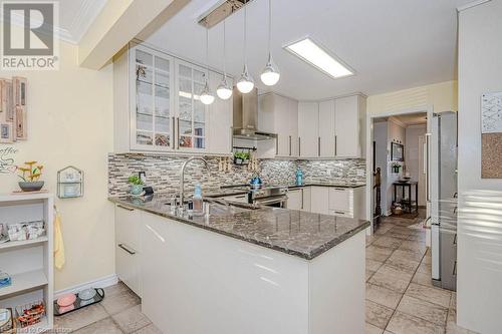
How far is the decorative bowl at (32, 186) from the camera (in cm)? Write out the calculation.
Endpoints: (18, 184), (44, 184)
True size ≈ 21.2 cm
Apparent size = 44 - 18 = 26 px
Focal length ≈ 250 px
Depth = focal length × true size / apparent size = 250 × 21.2 / 26 = 203.8 cm
